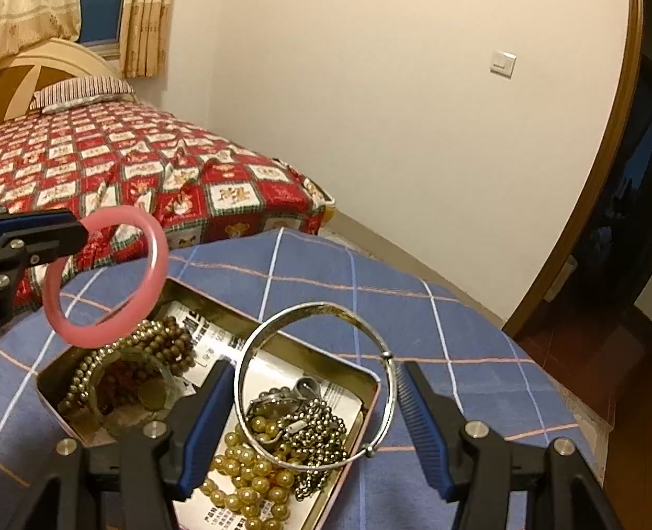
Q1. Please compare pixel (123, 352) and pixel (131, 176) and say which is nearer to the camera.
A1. pixel (123, 352)

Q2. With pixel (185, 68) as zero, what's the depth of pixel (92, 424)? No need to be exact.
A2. -172 cm

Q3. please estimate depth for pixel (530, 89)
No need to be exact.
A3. 86 cm

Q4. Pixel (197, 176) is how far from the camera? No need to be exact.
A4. 50 cm

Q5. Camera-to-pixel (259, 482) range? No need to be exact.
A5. 15 cm

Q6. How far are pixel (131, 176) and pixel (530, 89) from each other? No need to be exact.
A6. 125 cm

